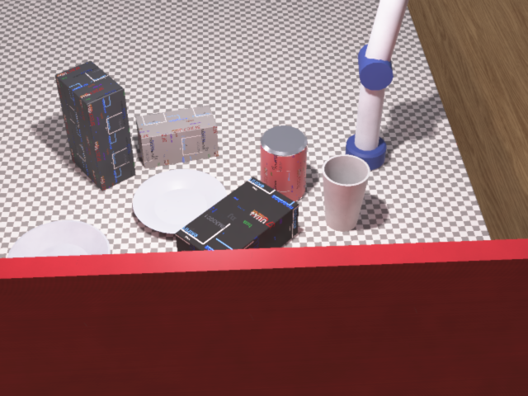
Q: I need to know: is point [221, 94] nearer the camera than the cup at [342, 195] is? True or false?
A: False
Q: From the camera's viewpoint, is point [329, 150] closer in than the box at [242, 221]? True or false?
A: False
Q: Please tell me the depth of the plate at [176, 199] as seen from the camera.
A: 1.33 meters
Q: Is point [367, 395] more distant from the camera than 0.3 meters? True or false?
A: True
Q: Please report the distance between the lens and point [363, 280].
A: 0.60 meters
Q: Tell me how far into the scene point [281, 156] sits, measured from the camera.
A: 1.25 meters
